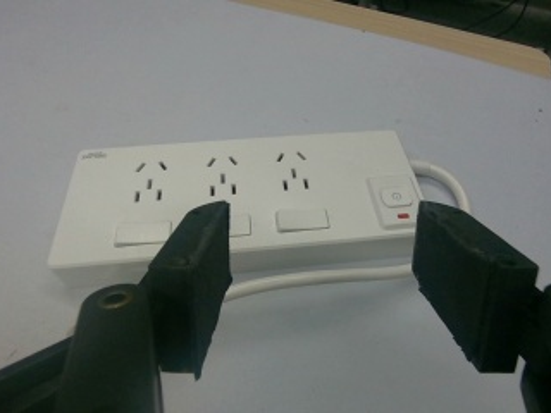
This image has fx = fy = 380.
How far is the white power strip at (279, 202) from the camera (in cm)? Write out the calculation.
Actual size ~ 21.1 cm
Endpoints: (61, 218), (420, 193)
Apparent size = sqrt((420 - 61)**2 + (218 - 193)**2) = 360 px
Depth = focal length * actual size / apparent size = 380 * 21.1 / 360 = 22.3 cm
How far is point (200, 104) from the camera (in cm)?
31.0
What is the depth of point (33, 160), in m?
0.267
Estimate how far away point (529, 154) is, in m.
0.288
